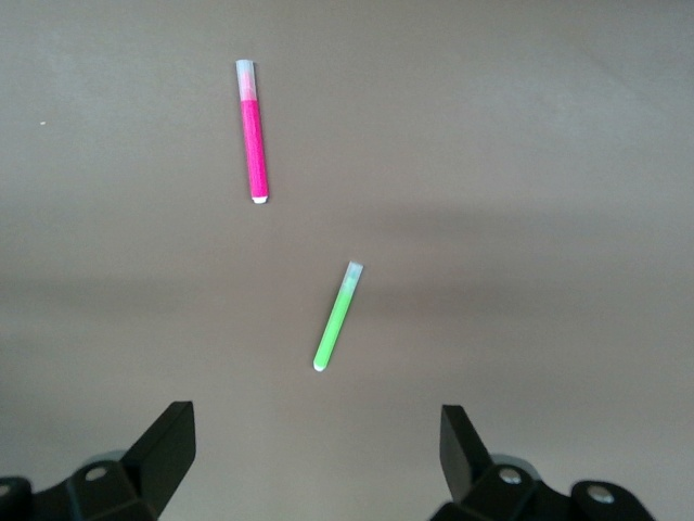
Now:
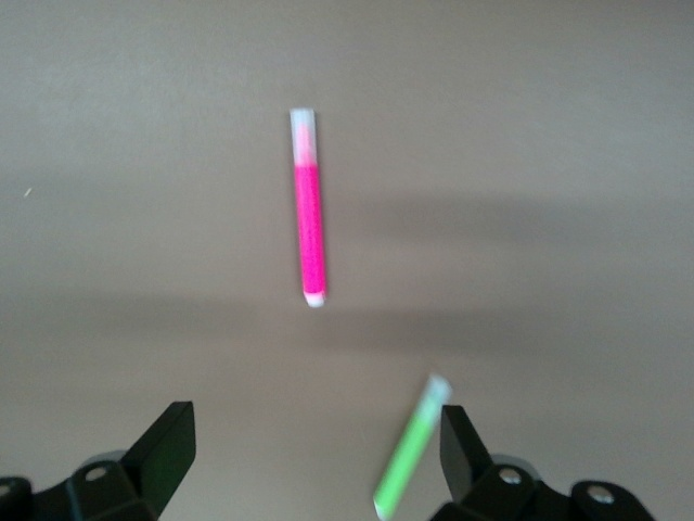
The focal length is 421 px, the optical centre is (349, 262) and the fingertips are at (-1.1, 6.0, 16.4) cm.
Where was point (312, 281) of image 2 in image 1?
[257, 187]
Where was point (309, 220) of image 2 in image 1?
[253, 141]
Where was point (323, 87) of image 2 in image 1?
[259, 45]
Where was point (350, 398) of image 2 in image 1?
[292, 279]
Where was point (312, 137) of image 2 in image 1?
[253, 81]
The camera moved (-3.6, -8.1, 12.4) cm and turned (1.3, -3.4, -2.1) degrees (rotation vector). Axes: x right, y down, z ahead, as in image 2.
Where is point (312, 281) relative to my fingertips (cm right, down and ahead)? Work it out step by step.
In image 1: (257, 187)
Lens distortion: small
With the camera's turn undone = (257, 187) rotated by (-1.3, 3.4, 2.1) degrees = (286, 195)
Disparity in y = 195 - 281 = -86 px
Pixels from centre = 195 - 262 = -67 px
Depth = (focal length * move down - pixels from centre * move ahead) / disparity = (421 * (-8.1) - (-67) * 12.4) / (-86) = (-3410.1 - (-830.8)) / (-86) = -2579.3 / (-86) = 30.0 cm
Right of the camera = (x - centre x) * depth / focal length = (312 - 349) * 30.0 / 421 = -2.6 cm
Down from the camera = (y - centre y) * depth / focal length = (281 - 262) * 30.0 / 421 = 1.4 cm
From the fingertips = (right, down, depth) - fingertips = (-2.6, 1.4, 30.0) - (-1.1, 6.0, 16.4) = (-1.5, -4.6, 13.6) cm
Between the fingers? no
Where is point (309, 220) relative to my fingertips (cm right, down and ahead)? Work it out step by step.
In image 1: (253, 141)
Lens distortion: small
With the camera's turn undone = (253, 141) rotated by (-1.3, 3.4, 2.1) degrees = (284, 150)
Disparity in y = 150 - 220 = -70 px
Pixels from centre = 150 - 262 = -112 px
Depth = (focal length * move down - pixels from centre * move ahead) / disparity = (421 * (-8.1) - (-112) * 12.4) / (-70) = (-3410.1 - (-1388.8)) / (-70) = -2021.3 / (-70) = 28.9 cm
Right of the camera = (x - centre x) * depth / focal length = (309 - 349) * 28.9 / 421 = -2.7 cm
Down from the camera = (y - centre y) * depth / focal length = (220 - 262) * 28.9 / 421 = -2.9 cm
From the fingertips = (right, down, depth) - fingertips = (-2.7, -2.9, 28.9) - (-1.1, 6.0, 16.4) = (-1.6, -8.9, 12.5) cm
Between the fingers? no
